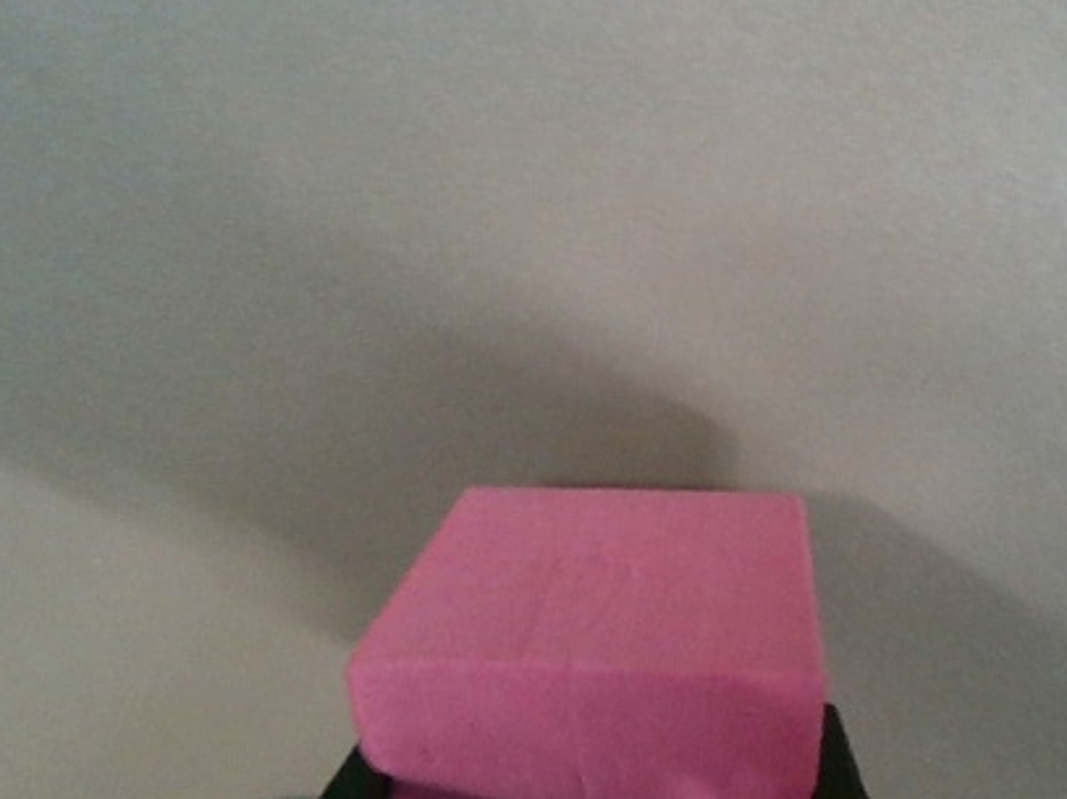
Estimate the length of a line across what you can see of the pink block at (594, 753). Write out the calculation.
True size ≈ 5.8 cm
Endpoints: (365, 753), (816, 753)
Size in the image = 816 - 365 = 451 px
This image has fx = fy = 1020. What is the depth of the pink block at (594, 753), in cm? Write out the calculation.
Distance from the camera = focal length × true size / size in the image = 1020 × 5.8 / 451 = 13.1 cm
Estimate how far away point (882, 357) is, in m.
0.19
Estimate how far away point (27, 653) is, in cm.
23.0
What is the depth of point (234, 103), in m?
0.19
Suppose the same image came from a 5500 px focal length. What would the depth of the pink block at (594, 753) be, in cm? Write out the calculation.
Distance from the camera = focal length × true size / size in the image = 5500 × 5.8 / 451 = 70.7 cm
